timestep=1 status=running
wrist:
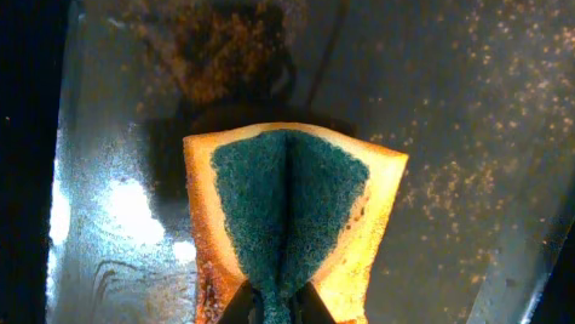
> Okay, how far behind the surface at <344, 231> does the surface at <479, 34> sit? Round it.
About 3 cm
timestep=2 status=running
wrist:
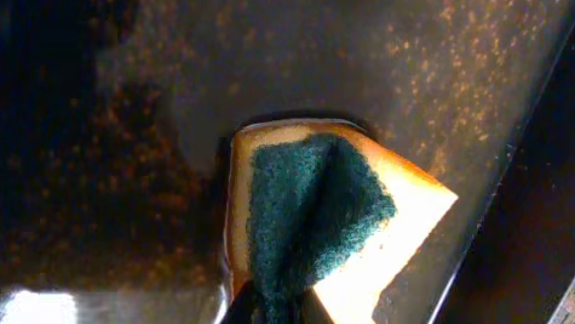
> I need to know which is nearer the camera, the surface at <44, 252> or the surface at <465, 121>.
The surface at <44, 252>
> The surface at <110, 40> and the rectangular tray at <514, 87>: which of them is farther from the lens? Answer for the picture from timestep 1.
The rectangular tray at <514, 87>
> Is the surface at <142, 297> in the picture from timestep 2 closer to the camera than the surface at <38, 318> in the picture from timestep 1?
Yes
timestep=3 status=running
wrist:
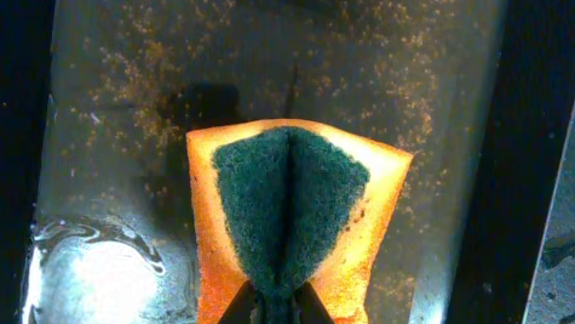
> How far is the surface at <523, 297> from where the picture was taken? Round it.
About 14 cm
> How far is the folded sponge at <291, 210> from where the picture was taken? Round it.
About 9 cm
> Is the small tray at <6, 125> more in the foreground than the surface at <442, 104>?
Yes
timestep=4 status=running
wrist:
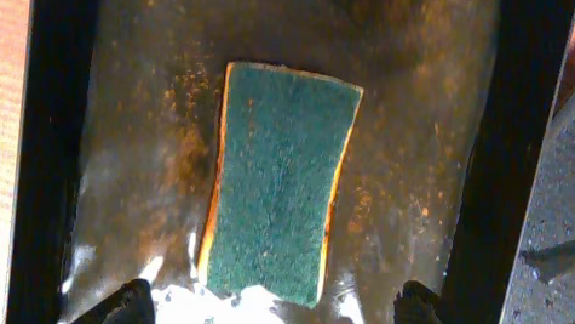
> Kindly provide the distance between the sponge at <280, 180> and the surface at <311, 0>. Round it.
About 8 cm
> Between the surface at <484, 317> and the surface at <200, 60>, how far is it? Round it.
About 16 cm
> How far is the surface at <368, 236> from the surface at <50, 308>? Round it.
About 14 cm
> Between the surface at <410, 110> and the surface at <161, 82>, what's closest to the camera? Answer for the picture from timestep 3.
The surface at <161, 82>
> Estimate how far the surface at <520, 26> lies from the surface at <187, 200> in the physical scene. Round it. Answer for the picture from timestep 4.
About 16 cm
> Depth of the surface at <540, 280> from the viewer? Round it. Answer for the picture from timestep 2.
About 14 cm
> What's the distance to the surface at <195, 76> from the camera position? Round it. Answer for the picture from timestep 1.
About 11 cm
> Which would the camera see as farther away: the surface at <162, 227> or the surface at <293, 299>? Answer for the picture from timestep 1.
The surface at <162, 227>
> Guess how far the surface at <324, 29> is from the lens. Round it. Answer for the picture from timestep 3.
About 15 cm
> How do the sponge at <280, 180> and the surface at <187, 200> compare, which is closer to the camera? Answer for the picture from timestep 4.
The sponge at <280, 180>
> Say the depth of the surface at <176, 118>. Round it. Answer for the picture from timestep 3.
About 15 cm
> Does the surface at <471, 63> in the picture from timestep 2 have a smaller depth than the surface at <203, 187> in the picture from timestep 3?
No
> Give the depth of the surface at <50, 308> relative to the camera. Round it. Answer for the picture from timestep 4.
About 16 cm
